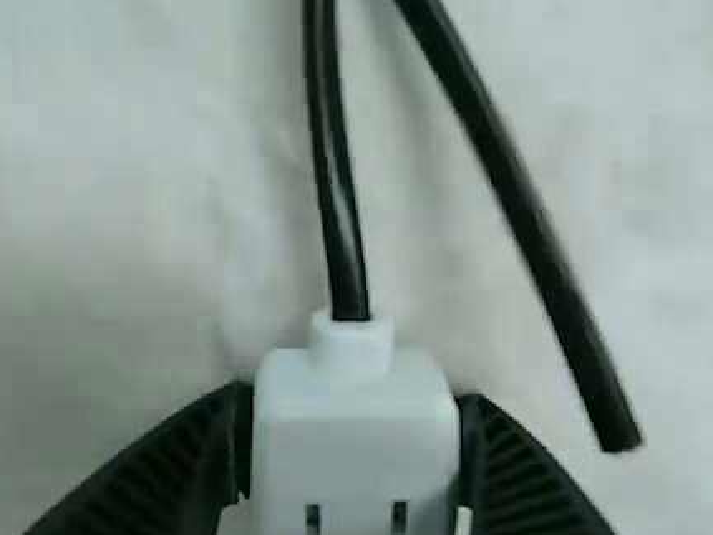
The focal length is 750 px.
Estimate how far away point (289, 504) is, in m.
0.120
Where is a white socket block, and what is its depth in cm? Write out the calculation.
Pixel: (357, 414)
Edge pixels: (253, 491), (455, 498)
Size in pixels = √((455 - 253)² + (498 - 491)²) = 202 px
Real size ≈ 3.3 cm
Distance = focal length · real size / size in pixels = 750 · 3.3 / 202 = 12.3 cm
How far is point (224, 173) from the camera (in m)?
0.126
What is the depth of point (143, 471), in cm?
10.7
